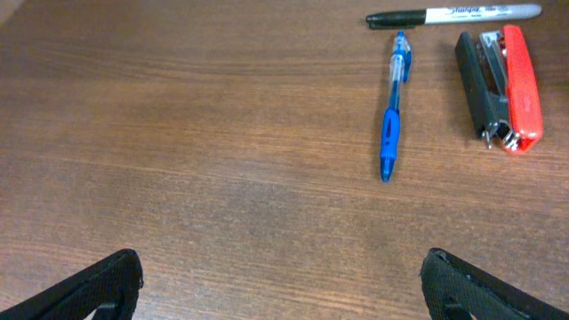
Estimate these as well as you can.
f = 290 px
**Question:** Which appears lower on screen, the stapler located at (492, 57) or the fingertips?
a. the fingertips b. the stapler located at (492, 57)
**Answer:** a

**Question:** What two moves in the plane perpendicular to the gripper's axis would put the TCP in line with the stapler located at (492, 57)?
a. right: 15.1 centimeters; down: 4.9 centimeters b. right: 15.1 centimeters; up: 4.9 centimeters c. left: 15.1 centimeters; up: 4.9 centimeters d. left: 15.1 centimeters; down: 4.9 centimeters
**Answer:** b

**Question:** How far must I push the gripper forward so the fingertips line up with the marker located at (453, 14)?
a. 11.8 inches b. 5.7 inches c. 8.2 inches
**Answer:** c

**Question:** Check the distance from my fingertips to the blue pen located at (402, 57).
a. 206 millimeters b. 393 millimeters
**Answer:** a

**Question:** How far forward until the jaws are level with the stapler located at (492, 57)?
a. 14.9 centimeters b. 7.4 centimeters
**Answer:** a

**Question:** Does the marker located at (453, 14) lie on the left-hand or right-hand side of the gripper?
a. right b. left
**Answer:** a

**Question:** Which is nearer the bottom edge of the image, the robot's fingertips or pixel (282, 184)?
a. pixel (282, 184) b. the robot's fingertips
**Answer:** b

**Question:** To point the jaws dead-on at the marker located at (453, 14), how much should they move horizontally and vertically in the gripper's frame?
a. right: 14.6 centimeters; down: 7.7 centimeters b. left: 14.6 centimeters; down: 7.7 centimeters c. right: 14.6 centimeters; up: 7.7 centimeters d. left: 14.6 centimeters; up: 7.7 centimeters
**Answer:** c

